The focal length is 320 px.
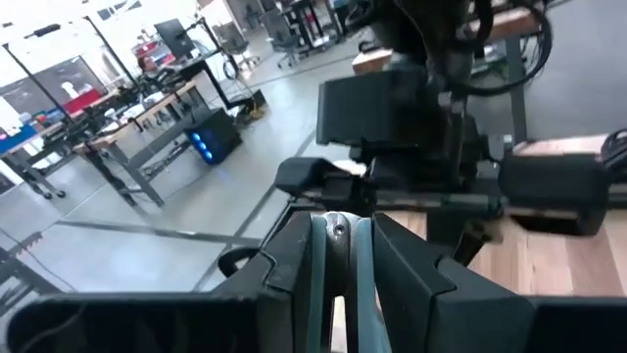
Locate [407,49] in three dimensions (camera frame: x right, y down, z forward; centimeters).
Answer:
(5.4, -7.7, 18.7)

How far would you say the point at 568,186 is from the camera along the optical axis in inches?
5.56

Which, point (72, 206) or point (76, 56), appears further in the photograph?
point (72, 206)

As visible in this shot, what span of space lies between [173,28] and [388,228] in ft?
12.358

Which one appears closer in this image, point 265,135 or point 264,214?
point 264,214

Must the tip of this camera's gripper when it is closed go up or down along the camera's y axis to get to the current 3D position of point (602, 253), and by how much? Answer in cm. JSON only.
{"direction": "down", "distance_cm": 7.6}

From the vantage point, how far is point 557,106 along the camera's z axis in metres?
1.757

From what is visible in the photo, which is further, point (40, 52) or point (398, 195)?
point (40, 52)

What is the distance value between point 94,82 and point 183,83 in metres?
1.380

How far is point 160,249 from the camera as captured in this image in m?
2.321

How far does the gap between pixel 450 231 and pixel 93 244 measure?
341.1cm

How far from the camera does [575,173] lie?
5.55 inches

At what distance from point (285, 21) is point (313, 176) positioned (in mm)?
4737

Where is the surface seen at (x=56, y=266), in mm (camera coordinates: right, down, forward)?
(-2248, 752, 2718)

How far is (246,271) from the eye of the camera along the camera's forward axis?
0.067 metres

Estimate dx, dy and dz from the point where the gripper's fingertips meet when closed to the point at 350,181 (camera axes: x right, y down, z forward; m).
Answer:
(0.012, -0.017, 0.094)

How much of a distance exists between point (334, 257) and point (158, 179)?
3687 mm

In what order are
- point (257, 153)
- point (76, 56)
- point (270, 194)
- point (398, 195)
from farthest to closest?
point (76, 56)
point (257, 153)
point (270, 194)
point (398, 195)

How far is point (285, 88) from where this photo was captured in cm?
416.9

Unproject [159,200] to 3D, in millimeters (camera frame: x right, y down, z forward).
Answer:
(-1385, 187, 2795)

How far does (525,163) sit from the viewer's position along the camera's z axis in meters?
0.153

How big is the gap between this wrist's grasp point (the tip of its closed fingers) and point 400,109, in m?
0.072

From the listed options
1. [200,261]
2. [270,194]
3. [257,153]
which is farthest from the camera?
[257,153]

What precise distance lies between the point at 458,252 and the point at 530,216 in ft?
0.150

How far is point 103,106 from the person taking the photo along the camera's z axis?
9.455 feet

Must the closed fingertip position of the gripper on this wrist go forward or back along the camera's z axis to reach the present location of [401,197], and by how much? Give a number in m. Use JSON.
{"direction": "forward", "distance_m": 0.085}

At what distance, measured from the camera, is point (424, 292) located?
6.5 cm
